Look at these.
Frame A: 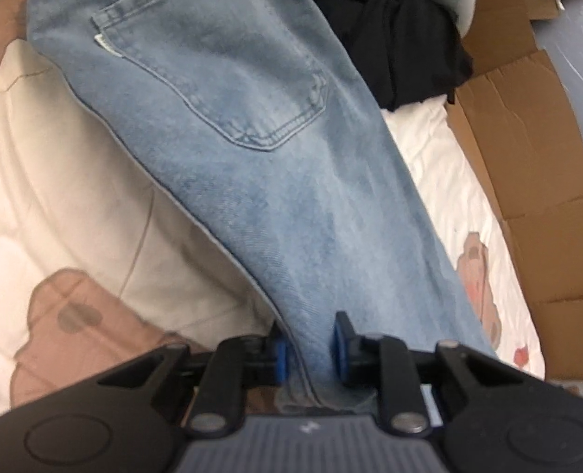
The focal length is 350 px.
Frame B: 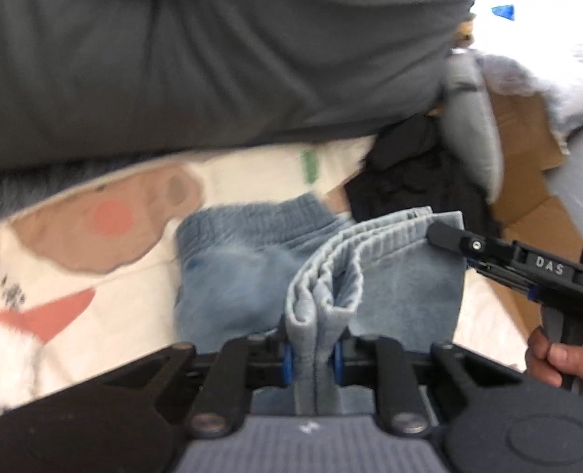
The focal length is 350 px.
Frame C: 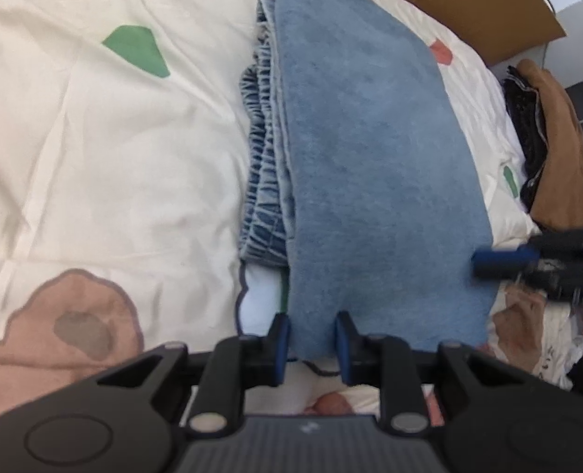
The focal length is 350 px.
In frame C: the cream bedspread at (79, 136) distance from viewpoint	159 millimeters
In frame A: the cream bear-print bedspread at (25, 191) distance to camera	142 millimeters
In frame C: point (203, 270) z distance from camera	179 millimeters
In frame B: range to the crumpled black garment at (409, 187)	448 millimeters
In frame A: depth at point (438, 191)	412 millimeters
